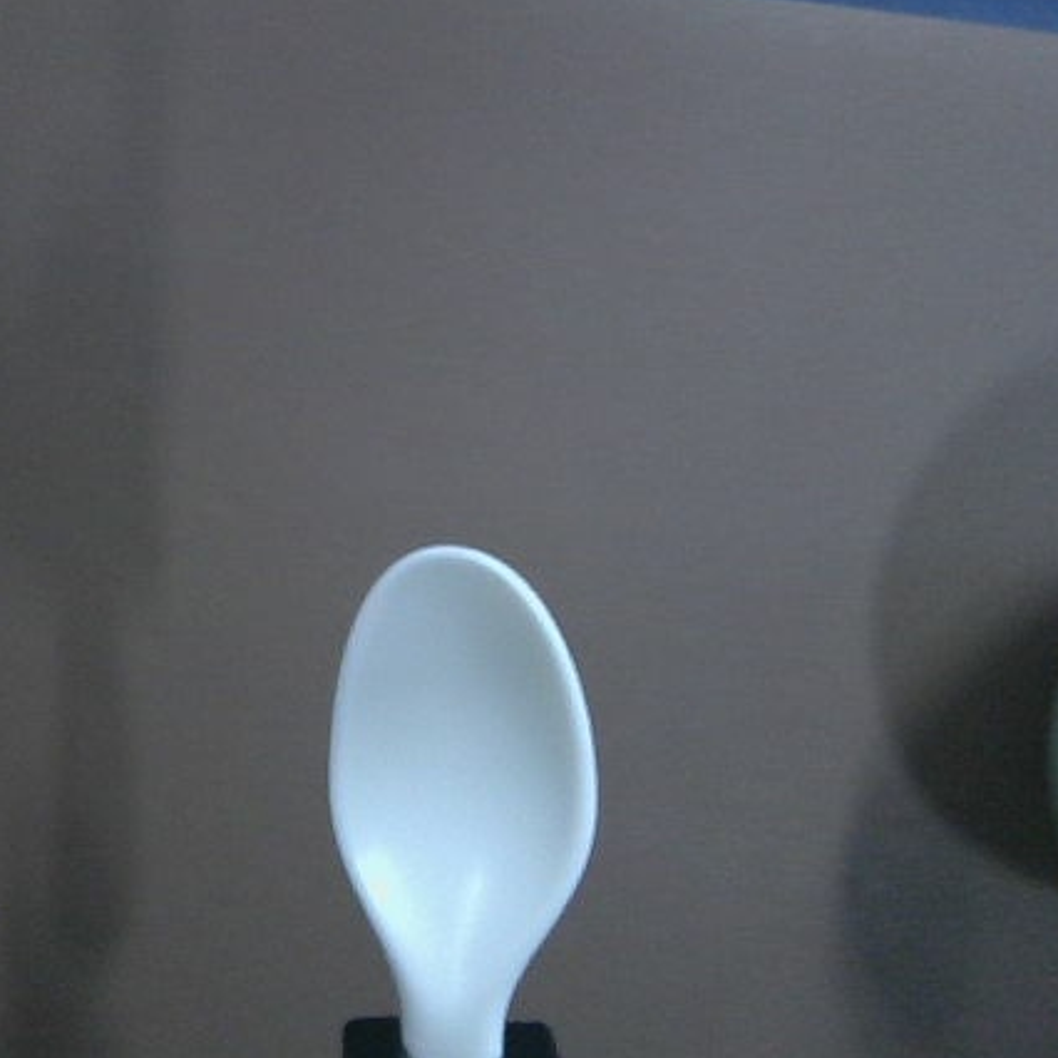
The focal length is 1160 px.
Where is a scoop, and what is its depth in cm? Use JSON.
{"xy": [463, 766], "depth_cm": 15.8}
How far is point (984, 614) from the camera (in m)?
0.285
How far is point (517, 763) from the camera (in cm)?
15.7
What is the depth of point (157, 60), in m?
0.266
